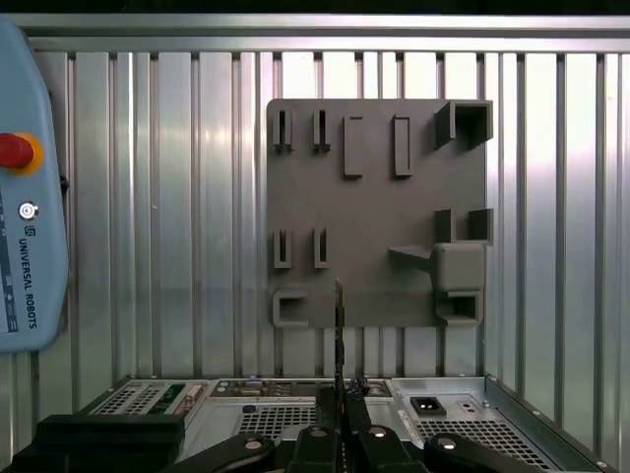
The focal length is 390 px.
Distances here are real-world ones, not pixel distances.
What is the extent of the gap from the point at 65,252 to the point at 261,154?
19.7cm

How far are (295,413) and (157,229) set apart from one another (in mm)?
212

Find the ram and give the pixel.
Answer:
[340, 330]

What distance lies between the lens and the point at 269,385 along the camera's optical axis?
0.35 meters

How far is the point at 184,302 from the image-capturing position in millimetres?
376

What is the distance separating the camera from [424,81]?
1.235ft

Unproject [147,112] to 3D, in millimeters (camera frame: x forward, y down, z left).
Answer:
(372, -123, 162)

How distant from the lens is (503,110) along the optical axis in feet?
1.24

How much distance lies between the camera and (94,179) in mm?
372

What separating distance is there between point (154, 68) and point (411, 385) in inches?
15.50

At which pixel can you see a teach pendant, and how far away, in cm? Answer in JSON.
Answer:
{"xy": [25, 197], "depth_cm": 33.6}

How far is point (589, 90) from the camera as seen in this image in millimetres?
379

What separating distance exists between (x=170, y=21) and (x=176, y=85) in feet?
0.20

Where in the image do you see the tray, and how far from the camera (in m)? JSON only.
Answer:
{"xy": [379, 211], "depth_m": 0.371}

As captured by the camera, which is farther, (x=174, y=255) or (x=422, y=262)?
(x=174, y=255)

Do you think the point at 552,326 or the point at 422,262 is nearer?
the point at 422,262

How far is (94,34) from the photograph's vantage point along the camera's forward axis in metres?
0.38

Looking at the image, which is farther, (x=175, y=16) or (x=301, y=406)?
(x=175, y=16)

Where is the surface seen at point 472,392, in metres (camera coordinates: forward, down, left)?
(0.368, 0.144, -0.149)

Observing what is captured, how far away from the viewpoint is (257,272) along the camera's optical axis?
14.82 inches
